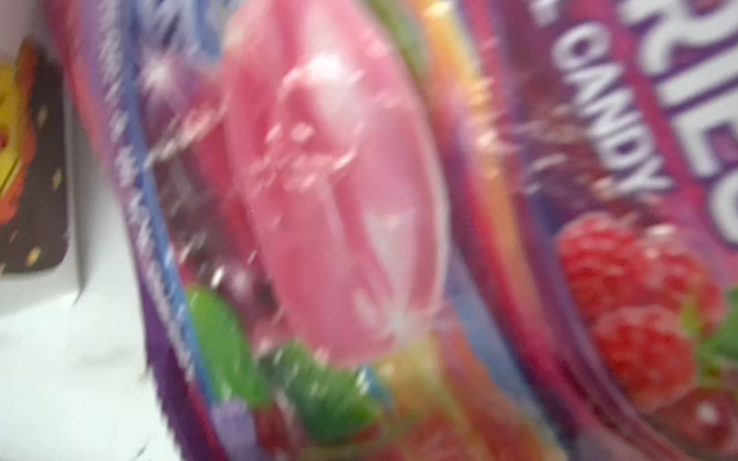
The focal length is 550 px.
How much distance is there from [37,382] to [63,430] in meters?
0.01

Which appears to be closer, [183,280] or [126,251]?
[183,280]

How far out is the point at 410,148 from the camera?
69 millimetres

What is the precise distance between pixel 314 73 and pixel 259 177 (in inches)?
0.64

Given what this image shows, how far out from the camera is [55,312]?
0.490 feet

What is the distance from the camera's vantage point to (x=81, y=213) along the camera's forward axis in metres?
0.14

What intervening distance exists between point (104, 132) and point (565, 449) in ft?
0.28

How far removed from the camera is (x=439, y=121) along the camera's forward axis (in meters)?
0.07

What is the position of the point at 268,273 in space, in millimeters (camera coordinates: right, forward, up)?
(-15, 80, -6)

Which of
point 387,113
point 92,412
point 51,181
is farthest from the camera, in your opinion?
point 92,412

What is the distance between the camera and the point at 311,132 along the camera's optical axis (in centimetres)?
7.3

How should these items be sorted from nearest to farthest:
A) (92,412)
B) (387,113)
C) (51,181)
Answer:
(387,113), (51,181), (92,412)

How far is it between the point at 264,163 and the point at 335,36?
1.9cm

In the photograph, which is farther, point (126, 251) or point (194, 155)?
point (126, 251)

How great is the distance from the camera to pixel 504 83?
6.3cm

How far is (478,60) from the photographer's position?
0.06m

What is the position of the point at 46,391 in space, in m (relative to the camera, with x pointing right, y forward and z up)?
(-0.091, 0.153, -0.042)

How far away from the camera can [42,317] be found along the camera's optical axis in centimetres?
15.1

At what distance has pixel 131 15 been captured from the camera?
0.09 m

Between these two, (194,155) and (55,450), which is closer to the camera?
(194,155)

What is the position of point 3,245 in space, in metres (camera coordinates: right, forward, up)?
(-0.080, 0.118, -0.003)

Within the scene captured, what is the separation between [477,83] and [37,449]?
16.1 centimetres

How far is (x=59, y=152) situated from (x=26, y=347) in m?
0.06
